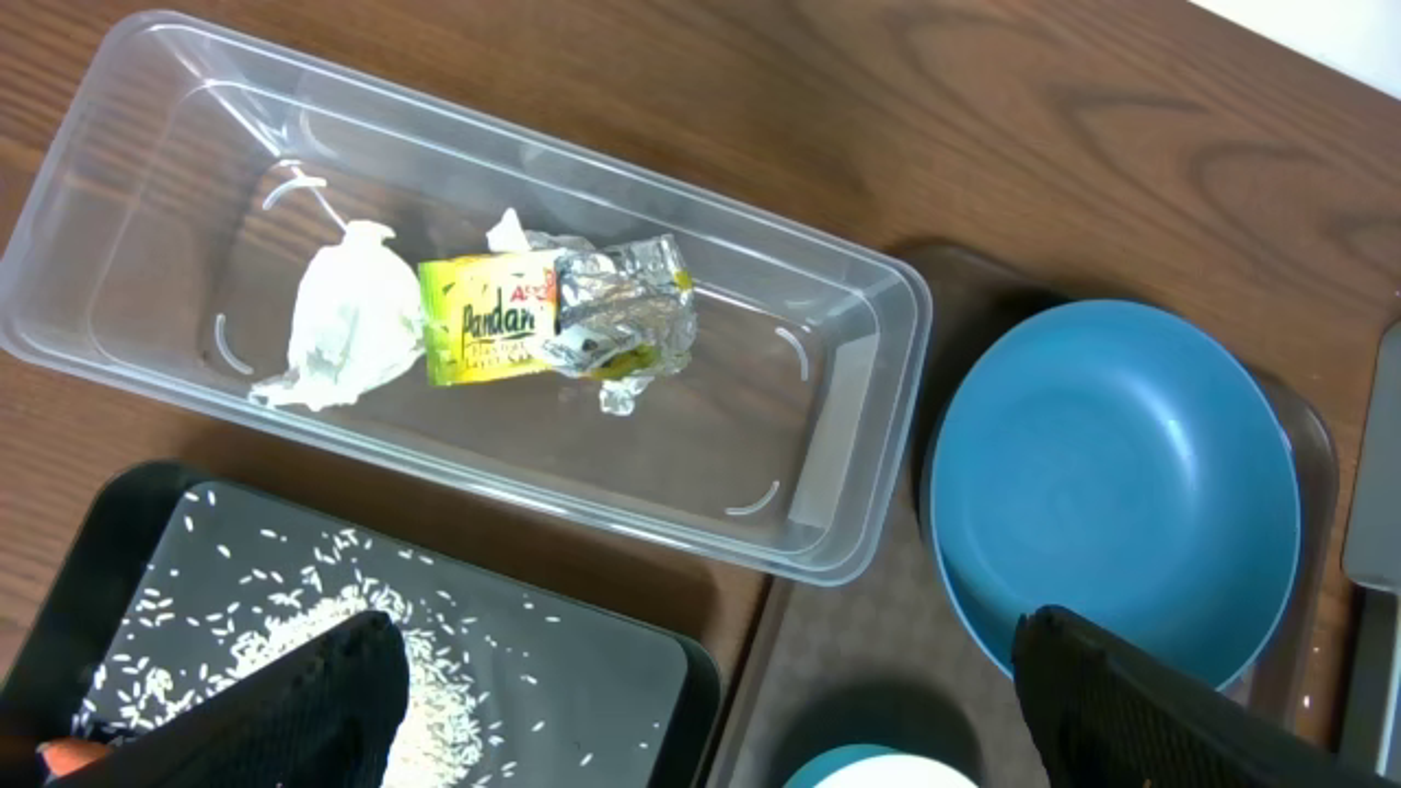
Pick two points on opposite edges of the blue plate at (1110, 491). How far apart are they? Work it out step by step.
Real size ≈ 18.7 cm
Edges: (928, 476), (1300, 503)
Size in pixels = √((1300 − 928)² + (503 − 476)²) = 373 px
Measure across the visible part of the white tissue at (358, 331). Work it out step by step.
Real size ≈ 5.7 cm
Edges: (295, 302), (417, 358)
Size in pixels = √((417 − 295)² + (358 − 302)²) = 134 px
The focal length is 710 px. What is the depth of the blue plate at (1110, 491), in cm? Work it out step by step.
Distance from the camera = focal length × real size ÷ size in pixels = 710 × 18.7 ÷ 373 = 35.6 cm
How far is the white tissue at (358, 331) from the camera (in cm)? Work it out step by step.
Distance from the camera = focal length × real size ÷ size in pixels = 710 × 5.7 ÷ 134 = 30.2 cm
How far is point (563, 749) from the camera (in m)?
0.34
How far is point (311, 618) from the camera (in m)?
0.32
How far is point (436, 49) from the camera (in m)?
0.37
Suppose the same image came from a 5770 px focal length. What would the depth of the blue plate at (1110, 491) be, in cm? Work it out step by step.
Distance from the camera = focal length × real size ÷ size in pixels = 5770 × 18.7 ÷ 373 = 289.3 cm
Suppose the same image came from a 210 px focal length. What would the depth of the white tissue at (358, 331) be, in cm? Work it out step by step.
Distance from the camera = focal length × real size ÷ size in pixels = 210 × 5.7 ÷ 134 = 8.9 cm
